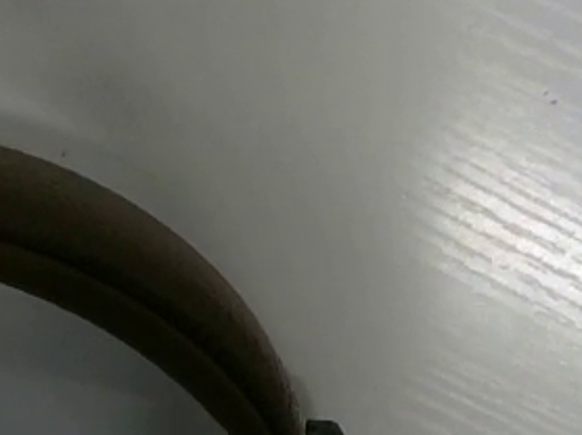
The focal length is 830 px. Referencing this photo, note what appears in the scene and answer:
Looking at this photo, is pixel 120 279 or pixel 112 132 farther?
pixel 112 132

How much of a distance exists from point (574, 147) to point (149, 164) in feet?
0.251

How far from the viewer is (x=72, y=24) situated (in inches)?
5.99

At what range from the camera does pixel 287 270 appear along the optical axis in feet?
0.503

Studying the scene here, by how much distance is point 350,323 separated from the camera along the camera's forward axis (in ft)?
0.504

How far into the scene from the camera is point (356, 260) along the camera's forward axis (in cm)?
15.2

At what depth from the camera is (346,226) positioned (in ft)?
0.499

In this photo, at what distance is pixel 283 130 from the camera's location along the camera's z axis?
0.497 ft

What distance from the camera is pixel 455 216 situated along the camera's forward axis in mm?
151

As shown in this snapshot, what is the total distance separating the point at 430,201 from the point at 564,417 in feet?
0.160

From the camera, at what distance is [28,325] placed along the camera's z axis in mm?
158

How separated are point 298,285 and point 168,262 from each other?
4.8cm

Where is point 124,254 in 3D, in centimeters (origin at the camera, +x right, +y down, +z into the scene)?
(-2.1, 0.5, 10.5)

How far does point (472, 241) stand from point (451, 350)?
21 mm

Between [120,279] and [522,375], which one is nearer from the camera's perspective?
[120,279]

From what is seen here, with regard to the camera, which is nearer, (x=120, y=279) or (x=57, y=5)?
(x=120, y=279)

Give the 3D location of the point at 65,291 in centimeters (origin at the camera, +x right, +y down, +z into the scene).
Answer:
(-2.8, 0.9, 10.3)

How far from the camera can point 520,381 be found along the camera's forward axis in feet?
0.500

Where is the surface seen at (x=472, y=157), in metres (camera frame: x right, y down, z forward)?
(0.032, -0.010, 0.150)

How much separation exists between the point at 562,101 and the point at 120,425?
0.335 feet
